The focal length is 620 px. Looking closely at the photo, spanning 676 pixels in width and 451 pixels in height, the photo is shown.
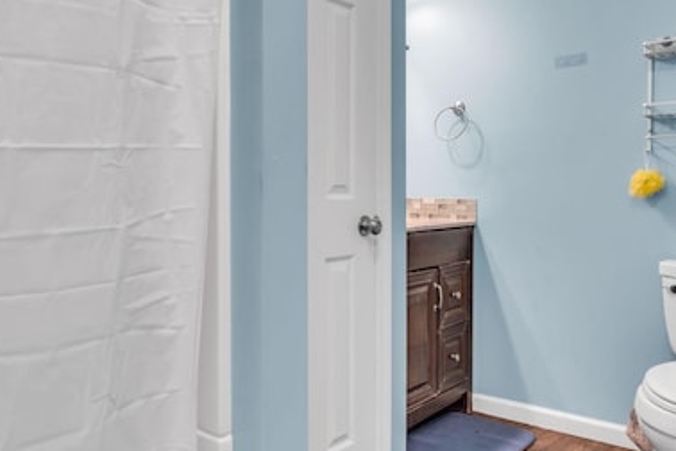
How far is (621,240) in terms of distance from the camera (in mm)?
2572

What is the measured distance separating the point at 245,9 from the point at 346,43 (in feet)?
4.26

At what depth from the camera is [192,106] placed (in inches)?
24.2

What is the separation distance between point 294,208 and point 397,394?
1.53 metres

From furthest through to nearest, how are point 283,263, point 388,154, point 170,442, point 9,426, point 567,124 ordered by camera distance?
point 567,124
point 388,154
point 283,263
point 170,442
point 9,426

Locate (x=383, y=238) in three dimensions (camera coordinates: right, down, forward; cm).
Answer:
(16, 4, 216)

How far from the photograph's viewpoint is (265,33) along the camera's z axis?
29.3 inches

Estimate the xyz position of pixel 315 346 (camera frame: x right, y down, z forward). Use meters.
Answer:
(-0.07, 0.37, 1.92)

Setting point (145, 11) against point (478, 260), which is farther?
point (478, 260)

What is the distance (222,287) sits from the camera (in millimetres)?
674

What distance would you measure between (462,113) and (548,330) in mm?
1063

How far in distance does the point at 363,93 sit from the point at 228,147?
4.74 ft

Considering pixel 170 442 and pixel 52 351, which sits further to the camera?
pixel 170 442

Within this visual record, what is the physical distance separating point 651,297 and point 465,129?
1073 millimetres

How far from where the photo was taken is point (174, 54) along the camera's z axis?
1.95 feet

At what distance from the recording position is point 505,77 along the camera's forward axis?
2825mm

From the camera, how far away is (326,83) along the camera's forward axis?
1.92 metres

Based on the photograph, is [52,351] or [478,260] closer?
[52,351]

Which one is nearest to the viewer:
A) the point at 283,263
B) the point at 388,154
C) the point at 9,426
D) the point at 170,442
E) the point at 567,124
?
the point at 9,426

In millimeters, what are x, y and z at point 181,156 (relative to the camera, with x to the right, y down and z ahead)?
(-158, -70, 614)

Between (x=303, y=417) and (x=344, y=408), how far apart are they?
3.83 ft

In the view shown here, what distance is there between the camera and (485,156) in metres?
2.90

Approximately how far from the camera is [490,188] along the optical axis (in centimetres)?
290
